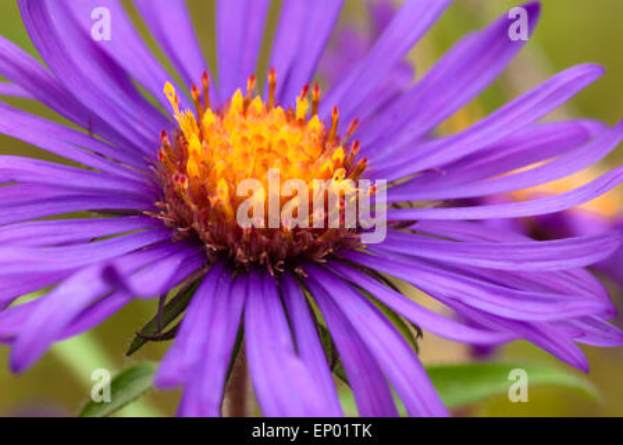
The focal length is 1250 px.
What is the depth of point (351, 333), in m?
0.07
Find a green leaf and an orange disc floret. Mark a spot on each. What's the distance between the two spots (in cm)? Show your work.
Green leaf: at (499, 381), depth ≈ 8.4 cm
Orange disc floret: at (257, 156), depth ≈ 8.1 cm
Gap across the image ≈ 2.2 cm
Depth gap = 8.4 - 8.1 = 0.3 cm
Total distance = √(gap across the image² + depth gap²) = √(2.2² + 0.3²) = 2.2 cm
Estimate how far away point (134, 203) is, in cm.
7.9
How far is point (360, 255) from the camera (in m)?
0.08
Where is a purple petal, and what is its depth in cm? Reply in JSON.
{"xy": [481, 291], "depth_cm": 7.3}
